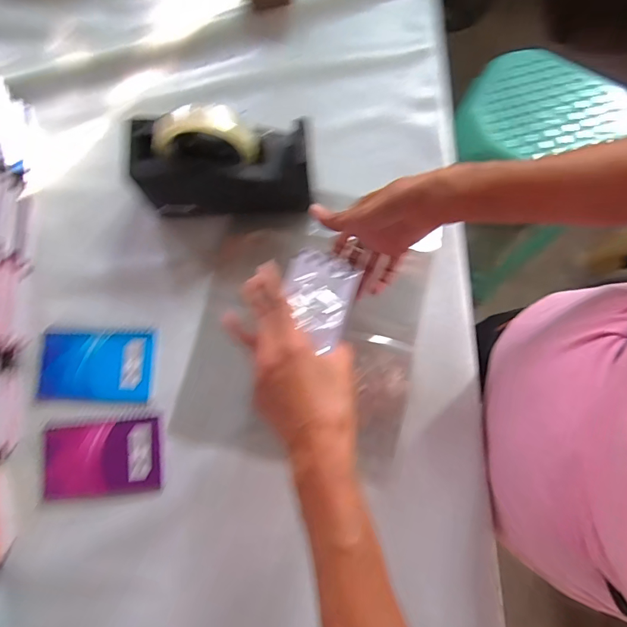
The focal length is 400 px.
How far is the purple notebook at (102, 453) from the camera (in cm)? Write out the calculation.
Opposite edges: (43, 464), (162, 452)
Actual span ~ 13.1 cm
Span in the image = sqrt((162 - 43)**2 + (464 - 452)**2) = 120 px
Depth = focal length * actual span / span in the image = 400 * 13.1 / 120 = 43.7 cm
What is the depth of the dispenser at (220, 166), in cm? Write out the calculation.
Opposite edges: (129, 161), (307, 159)
Actual span ~ 19.7 cm
Span in the image = sqrt((307 - 129)**2 + (161 - 159)**2) = 178 px
Depth = focal length * actual span / span in the image = 400 * 19.7 / 178 = 44.3 cm
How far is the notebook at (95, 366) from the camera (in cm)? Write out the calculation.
Opposite edges: (40, 362), (154, 365)
Actual span ~ 13.0 cm
Span in the image = sqrt((154 - 40)**2 + (365 - 362)**2) = 114 px
Depth = focal length * actual span / span in the image = 400 * 13.0 / 114 = 45.6 cm
